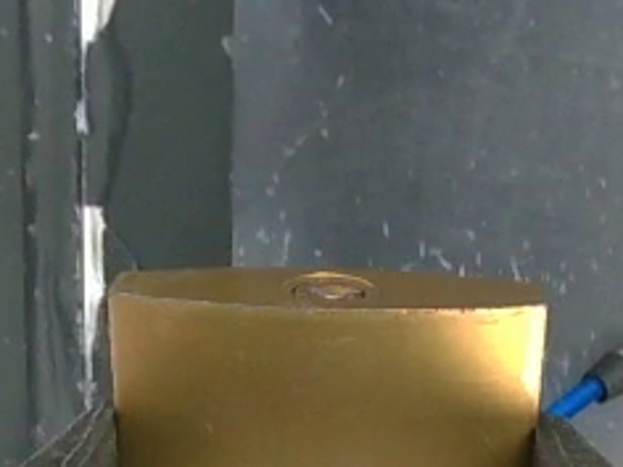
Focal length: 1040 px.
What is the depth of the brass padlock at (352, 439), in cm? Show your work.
Actual span ~ 5.4 cm
Edges: (120, 439), (531, 439)
Span in the image = 531 - 120 = 411 px
Depth = focal length * actual span / span in the image = 1040 * 5.4 / 411 = 13.7 cm
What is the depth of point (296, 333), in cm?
12.9
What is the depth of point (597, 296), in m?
0.57
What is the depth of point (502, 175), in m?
0.51
